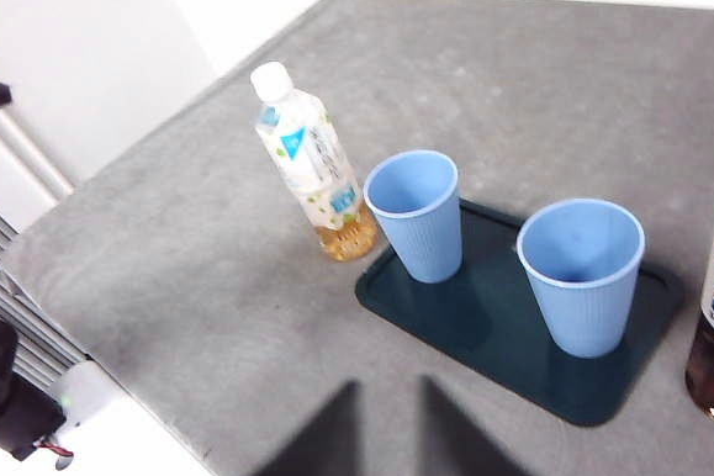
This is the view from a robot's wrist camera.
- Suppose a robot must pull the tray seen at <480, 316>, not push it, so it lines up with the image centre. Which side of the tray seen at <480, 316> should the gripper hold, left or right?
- left
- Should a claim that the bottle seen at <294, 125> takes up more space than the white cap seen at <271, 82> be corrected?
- no
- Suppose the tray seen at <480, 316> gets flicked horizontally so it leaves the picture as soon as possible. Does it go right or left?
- right
